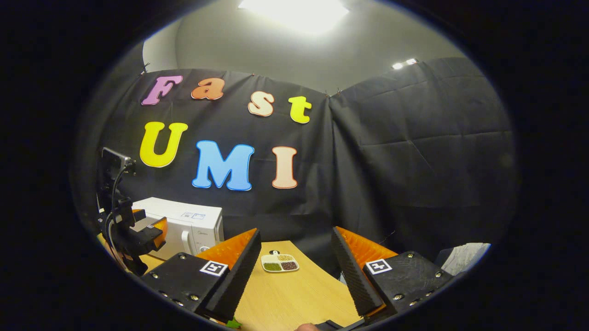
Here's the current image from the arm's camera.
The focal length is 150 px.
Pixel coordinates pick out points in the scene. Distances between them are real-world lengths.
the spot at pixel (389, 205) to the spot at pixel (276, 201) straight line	67.4 cm
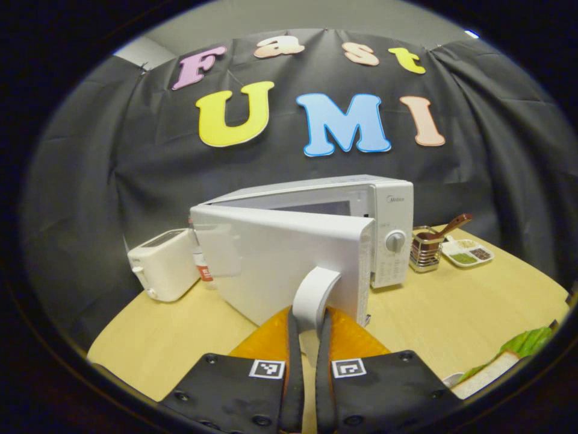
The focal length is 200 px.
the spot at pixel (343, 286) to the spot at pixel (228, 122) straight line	80.1 cm
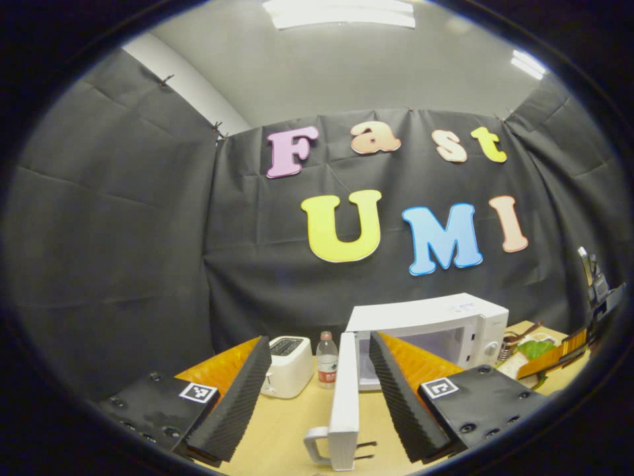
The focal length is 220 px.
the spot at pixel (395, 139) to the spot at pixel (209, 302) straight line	137.8 cm
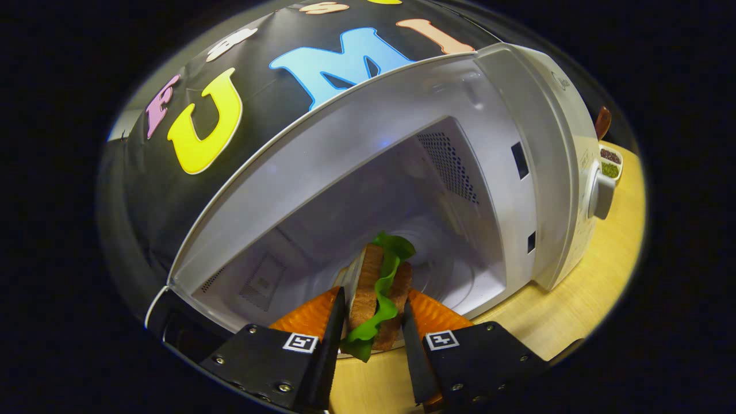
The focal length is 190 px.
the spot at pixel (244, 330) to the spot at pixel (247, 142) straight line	44.8 cm
